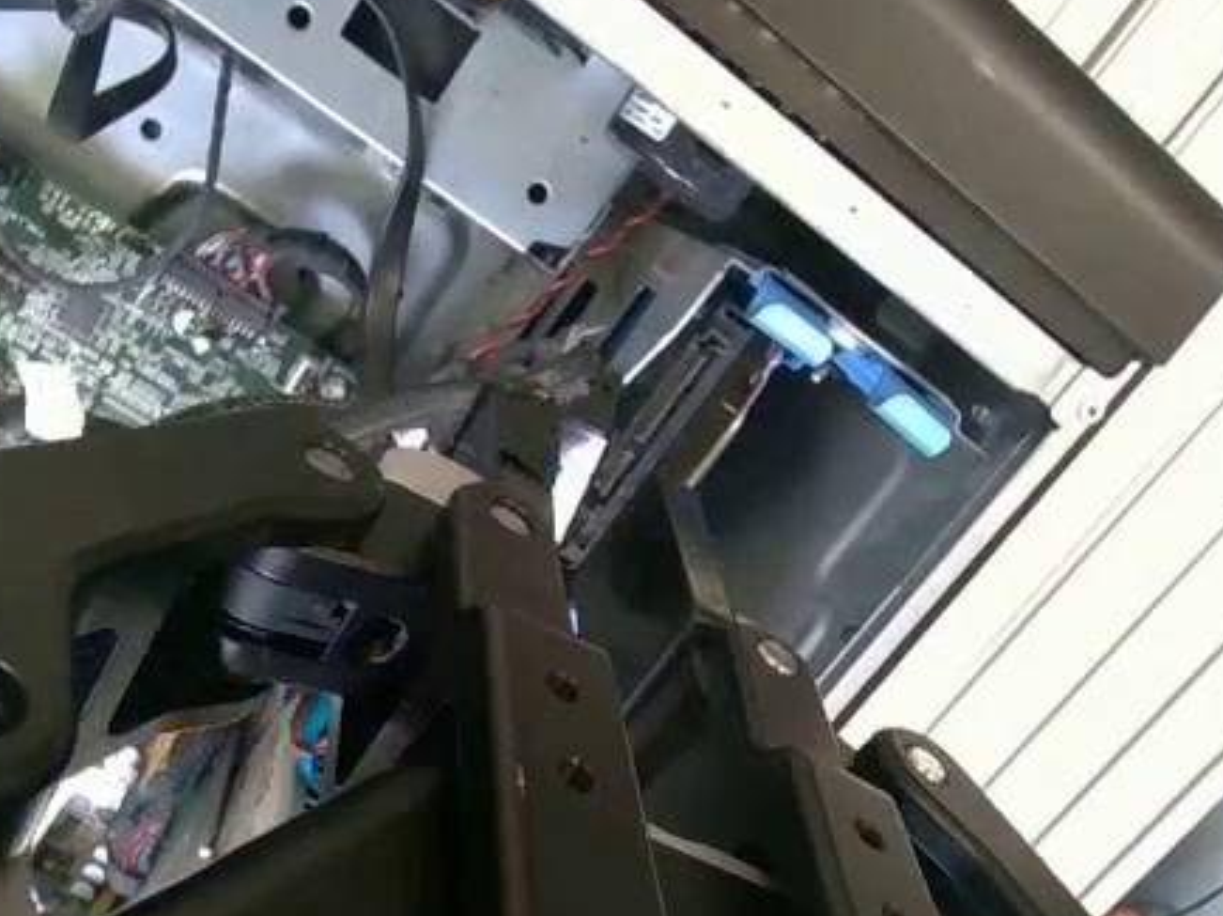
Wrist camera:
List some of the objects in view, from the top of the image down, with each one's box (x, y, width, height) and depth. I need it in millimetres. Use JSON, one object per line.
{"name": "black cable", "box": [251, 228, 118, 93], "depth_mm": 314}
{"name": "blue drive bracket", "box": [744, 273, 211, 186], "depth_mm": 200}

